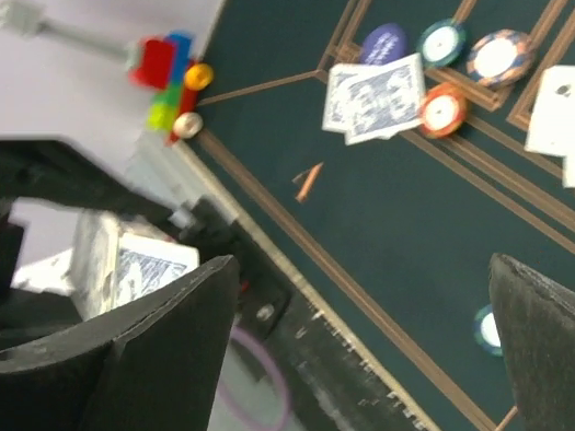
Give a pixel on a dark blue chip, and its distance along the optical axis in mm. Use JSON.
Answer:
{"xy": [383, 44], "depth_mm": 434}

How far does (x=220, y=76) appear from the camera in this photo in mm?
627

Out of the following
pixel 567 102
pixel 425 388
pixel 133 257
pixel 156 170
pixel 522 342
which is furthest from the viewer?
pixel 156 170

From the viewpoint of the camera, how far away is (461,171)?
37.5cm

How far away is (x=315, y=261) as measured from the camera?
49.3 centimetres

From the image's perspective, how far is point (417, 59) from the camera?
406 mm

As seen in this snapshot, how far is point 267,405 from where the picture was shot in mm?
531

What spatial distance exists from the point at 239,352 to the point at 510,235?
351mm

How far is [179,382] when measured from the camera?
0.108 meters

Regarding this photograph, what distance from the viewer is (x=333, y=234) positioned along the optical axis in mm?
477

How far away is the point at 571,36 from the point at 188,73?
1.511 feet

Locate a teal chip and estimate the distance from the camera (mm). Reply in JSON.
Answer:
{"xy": [441, 43], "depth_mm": 382}

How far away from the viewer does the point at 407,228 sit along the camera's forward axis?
0.412 meters

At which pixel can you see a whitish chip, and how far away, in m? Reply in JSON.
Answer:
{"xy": [501, 55], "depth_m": 0.333}

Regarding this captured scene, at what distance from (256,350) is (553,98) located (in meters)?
0.400

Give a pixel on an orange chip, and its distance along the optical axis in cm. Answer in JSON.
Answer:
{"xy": [441, 111], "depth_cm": 37.2}

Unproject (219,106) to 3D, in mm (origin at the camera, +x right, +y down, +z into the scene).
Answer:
(-84, -140, 627)

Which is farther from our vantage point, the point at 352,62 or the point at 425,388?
the point at 352,62

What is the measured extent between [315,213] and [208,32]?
0.318m

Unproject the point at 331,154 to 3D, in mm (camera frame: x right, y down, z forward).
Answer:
(46, -62, 482)

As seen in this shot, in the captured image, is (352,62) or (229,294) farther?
(352,62)
